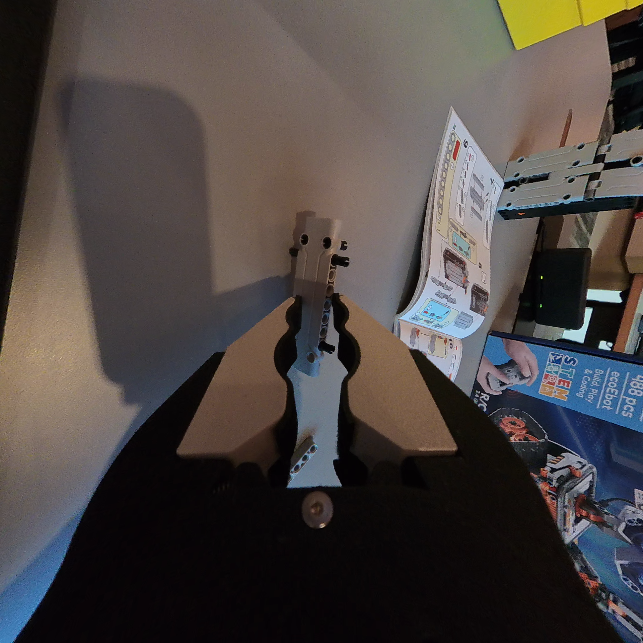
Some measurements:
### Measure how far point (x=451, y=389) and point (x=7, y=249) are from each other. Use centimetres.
14.9cm

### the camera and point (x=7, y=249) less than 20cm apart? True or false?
True

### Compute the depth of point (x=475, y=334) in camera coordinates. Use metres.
0.333m

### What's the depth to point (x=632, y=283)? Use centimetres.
113.7cm

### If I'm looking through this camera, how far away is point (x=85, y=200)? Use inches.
4.1in

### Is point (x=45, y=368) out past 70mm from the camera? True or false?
True

